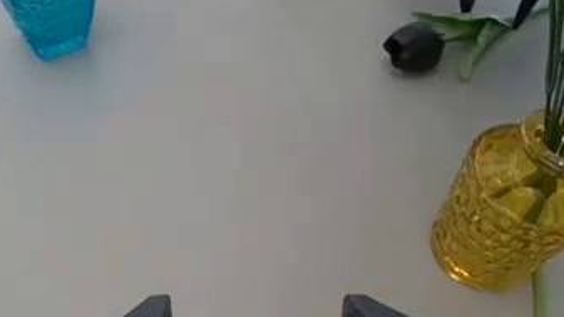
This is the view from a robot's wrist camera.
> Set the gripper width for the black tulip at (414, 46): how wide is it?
~4 cm.
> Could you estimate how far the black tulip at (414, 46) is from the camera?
~42 cm.
